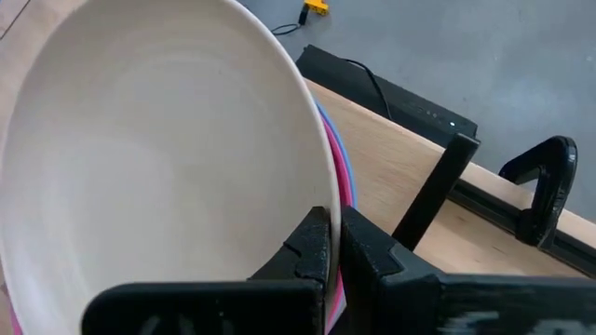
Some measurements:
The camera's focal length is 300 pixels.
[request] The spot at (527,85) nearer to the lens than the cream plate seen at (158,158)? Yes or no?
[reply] no
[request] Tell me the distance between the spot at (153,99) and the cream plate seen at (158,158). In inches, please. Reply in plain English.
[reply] Straight-line distance, the spot at (153,99) to the cream plate seen at (158,158): 1.3 in.
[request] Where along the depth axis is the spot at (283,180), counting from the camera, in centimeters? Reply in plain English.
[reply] Seen from the camera, the spot at (283,180) lies at a depth of 13.6 cm.
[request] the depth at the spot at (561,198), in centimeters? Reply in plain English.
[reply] The depth of the spot at (561,198) is 23.9 cm.
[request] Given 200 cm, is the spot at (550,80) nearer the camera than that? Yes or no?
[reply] yes
